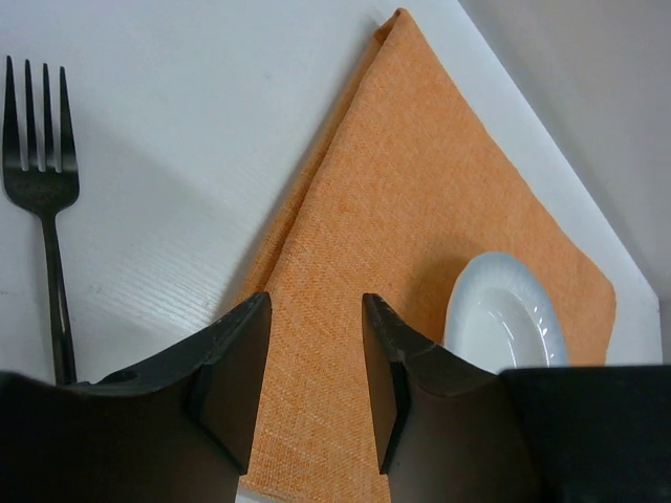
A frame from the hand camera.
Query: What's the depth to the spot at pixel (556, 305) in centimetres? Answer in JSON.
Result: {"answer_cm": 45.9}
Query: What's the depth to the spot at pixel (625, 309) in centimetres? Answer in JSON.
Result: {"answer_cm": 63.6}
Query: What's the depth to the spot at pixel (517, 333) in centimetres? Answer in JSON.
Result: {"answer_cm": 36.4}
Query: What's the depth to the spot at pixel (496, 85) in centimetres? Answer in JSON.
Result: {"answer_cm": 48.6}
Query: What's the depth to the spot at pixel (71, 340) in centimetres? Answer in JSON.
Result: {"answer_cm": 16.8}
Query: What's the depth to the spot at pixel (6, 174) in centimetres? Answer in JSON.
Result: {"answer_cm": 16.5}
